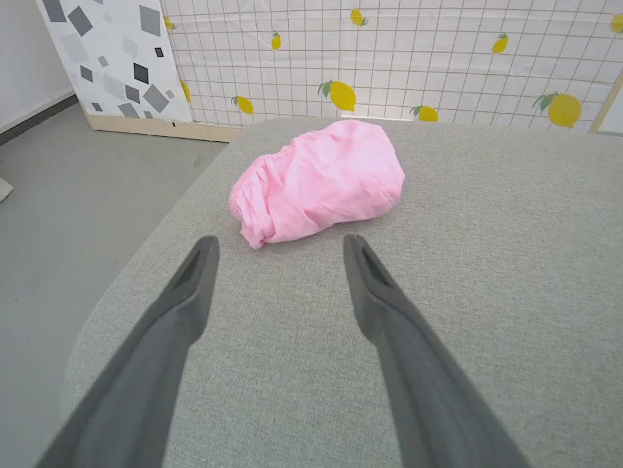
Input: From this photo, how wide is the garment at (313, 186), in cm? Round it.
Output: Approximately 10 centimeters
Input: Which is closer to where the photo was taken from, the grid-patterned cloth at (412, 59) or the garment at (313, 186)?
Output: The garment
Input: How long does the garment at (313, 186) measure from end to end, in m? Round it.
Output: Approximately 0.16 meters
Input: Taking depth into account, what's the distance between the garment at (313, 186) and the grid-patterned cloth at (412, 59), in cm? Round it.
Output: Approximately 78 centimeters
